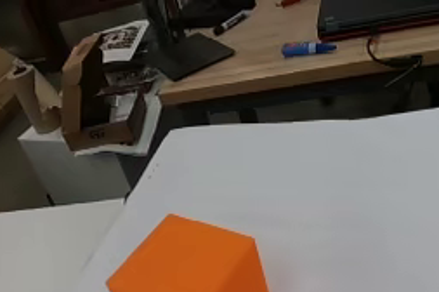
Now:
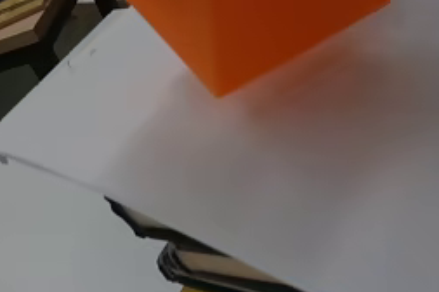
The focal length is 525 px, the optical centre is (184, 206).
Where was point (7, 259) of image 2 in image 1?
out of view
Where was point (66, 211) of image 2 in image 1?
out of view
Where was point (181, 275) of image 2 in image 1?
out of view
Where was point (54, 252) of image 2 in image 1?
out of view
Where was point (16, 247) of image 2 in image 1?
out of view
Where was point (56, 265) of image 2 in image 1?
out of view
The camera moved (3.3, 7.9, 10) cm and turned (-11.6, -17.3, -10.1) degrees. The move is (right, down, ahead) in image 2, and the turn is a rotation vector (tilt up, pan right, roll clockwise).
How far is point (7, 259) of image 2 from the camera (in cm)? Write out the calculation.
Match in image 1: out of view, so can't triangulate
Depth ≈ 41.3 cm
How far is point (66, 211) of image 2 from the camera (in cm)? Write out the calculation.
Match in image 1: out of view, so can't triangulate
Depth ≈ 42.9 cm
